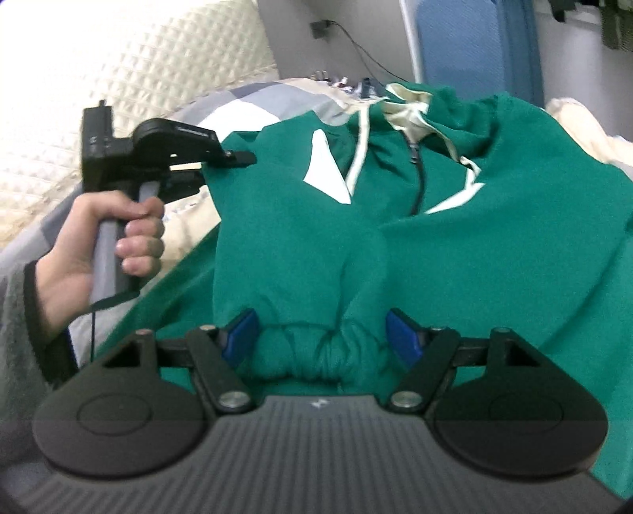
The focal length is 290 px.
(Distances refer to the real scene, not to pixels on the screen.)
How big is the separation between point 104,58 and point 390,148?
37.89 inches

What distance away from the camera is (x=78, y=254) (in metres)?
0.201

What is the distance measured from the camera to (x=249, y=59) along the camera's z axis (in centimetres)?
107.7

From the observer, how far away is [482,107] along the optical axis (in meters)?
0.382

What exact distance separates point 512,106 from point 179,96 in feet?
3.476

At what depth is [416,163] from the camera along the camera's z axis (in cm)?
40.7

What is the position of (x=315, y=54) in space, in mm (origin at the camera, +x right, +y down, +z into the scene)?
(-37, -1065, 1371)

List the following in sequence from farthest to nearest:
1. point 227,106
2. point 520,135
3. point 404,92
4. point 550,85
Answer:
point 550,85, point 227,106, point 404,92, point 520,135

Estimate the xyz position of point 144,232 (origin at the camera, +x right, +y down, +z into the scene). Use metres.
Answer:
(-0.171, -0.014, 0.247)

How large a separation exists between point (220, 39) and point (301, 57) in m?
0.501

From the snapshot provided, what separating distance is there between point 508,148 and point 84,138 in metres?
0.496

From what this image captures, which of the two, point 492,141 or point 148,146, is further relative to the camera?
point 492,141

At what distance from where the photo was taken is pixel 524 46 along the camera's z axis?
123.6 cm

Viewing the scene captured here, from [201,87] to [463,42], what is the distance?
45.50 inches

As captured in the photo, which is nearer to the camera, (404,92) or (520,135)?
(520,135)

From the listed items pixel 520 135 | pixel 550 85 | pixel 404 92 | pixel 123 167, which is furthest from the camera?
pixel 550 85

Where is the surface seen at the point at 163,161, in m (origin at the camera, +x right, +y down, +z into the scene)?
(-0.170, -0.093, 0.274)

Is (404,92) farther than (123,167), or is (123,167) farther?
(404,92)

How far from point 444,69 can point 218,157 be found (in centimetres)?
130.2

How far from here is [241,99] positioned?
0.759 metres

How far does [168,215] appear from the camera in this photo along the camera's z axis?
0.529 m

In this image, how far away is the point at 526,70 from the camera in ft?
4.387

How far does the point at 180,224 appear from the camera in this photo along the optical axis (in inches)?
19.71
